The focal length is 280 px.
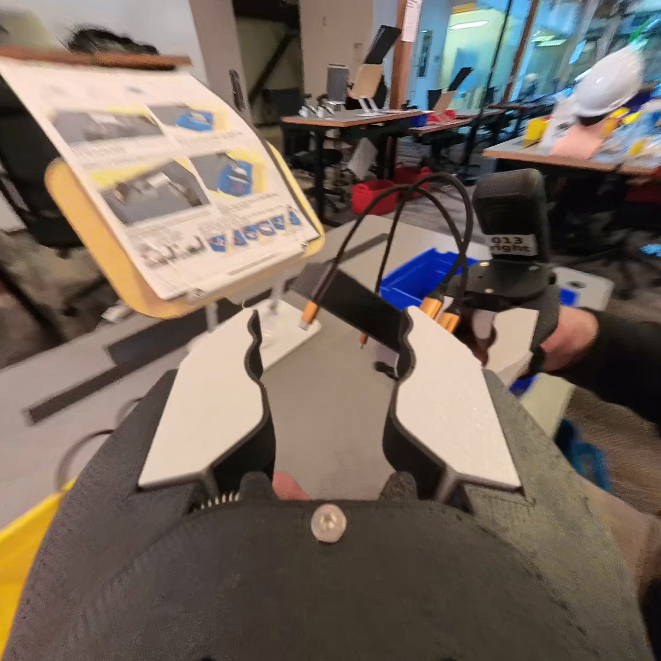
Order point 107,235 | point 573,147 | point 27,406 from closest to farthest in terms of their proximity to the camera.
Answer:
point 107,235 < point 27,406 < point 573,147

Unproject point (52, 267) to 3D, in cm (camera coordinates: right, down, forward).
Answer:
(-224.9, -51.2, 224.6)

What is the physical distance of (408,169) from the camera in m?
3.378

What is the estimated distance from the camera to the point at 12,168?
1408 mm

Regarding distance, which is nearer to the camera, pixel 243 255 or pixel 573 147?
pixel 243 255

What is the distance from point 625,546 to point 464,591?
1.508 feet

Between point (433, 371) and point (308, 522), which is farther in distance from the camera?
point (433, 371)

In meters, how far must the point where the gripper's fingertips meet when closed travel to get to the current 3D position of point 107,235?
0.367

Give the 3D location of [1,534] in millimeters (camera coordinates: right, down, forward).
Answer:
(-274, 170, 231)

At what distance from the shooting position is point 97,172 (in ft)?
1.174

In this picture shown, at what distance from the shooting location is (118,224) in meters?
0.357

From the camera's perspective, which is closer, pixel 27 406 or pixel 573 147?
pixel 27 406

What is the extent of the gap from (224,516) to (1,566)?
36.3 cm

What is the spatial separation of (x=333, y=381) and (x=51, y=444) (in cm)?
42.2

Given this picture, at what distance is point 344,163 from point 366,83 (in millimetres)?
2457

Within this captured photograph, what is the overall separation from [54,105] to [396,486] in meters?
0.603

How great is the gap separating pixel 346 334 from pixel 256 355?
1.545ft

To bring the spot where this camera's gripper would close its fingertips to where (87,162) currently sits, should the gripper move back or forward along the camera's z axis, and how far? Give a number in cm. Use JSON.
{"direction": "forward", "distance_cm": 21.3}

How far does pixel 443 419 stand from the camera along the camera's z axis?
7.2 cm

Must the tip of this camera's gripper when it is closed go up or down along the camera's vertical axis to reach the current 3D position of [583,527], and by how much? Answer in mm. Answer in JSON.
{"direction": "down", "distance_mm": 47}

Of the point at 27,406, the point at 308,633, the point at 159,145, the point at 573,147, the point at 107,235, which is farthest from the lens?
the point at 573,147

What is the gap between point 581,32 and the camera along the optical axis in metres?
4.673

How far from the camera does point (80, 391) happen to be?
471 millimetres

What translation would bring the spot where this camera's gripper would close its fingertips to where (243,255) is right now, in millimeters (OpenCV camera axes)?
(-135, -106, 287)

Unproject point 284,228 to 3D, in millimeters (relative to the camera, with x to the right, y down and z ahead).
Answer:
(-80, -176, 479)

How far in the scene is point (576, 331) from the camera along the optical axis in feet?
0.815

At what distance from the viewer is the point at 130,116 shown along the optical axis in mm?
410
